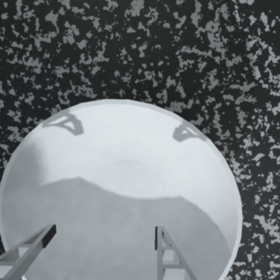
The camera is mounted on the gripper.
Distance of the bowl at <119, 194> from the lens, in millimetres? 207 mm.
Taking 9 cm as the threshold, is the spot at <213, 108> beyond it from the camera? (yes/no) Yes.
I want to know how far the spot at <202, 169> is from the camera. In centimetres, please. 18 cm.
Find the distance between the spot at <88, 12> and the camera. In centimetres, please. 19 cm.
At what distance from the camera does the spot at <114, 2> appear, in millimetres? 186 mm.
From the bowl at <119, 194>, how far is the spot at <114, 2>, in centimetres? 16 cm.
